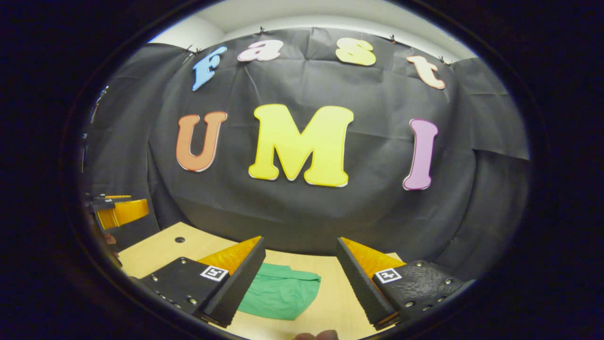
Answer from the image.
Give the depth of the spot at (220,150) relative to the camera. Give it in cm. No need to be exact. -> 52 centimetres.
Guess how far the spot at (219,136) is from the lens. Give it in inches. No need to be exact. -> 20 inches.
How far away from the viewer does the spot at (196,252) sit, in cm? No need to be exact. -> 42 centimetres.
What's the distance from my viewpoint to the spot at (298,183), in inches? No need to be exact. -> 20 inches.
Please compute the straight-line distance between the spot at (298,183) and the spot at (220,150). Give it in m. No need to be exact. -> 0.34 metres.
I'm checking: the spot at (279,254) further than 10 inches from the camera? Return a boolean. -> True
